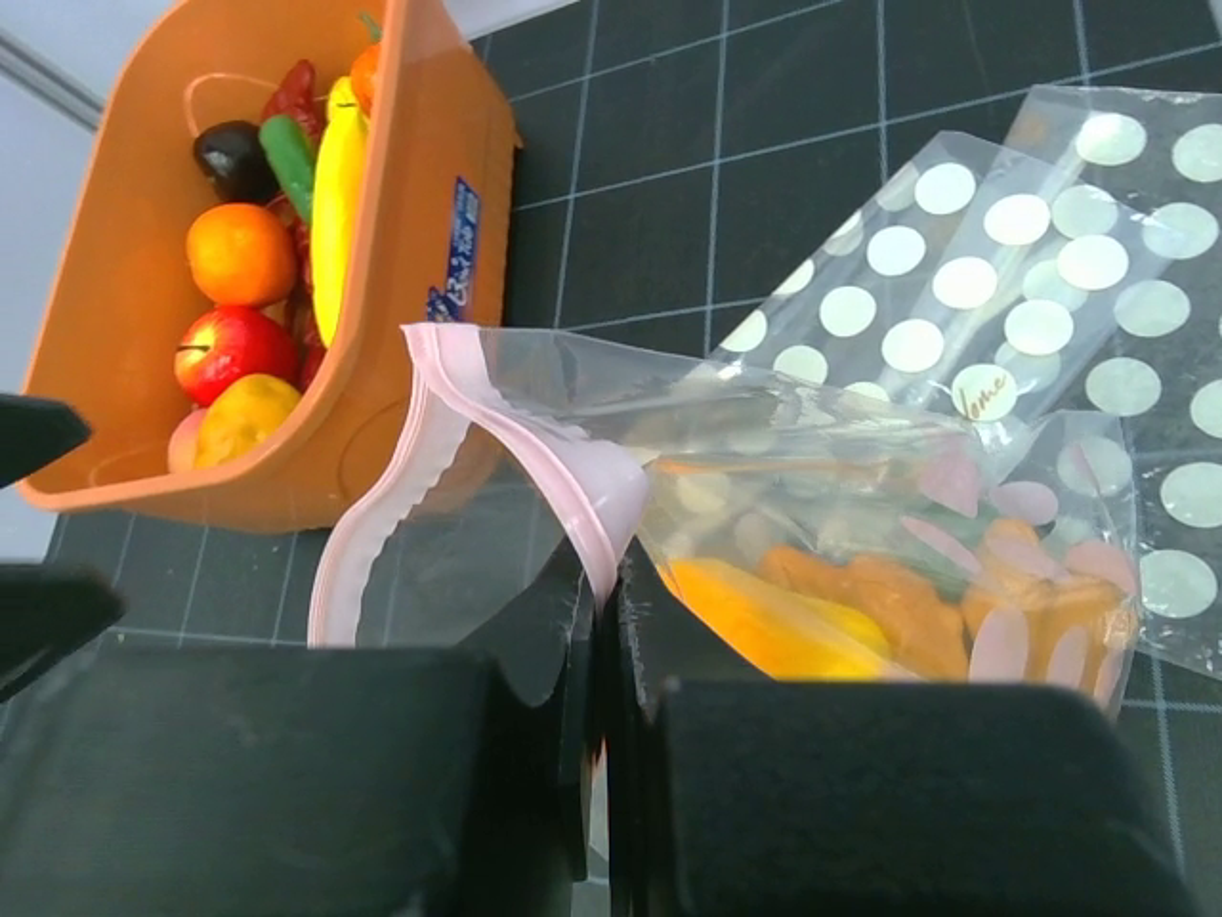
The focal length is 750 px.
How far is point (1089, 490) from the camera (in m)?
0.336
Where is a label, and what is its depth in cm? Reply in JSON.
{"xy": [447, 304], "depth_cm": 43.2}
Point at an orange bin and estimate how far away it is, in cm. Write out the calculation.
Pixel: (210, 65)
Edges: (71, 238), (502, 281)
Size in pixels = sqrt((502 - 71)^2 + (281 - 238)^2) = 433 px
Real size ≈ 29.2 cm
Depth = focal length * real size / size in pixels = 750 * 29.2 / 433 = 50.6 cm
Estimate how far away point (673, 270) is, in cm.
47.8
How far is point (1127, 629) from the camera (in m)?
0.314
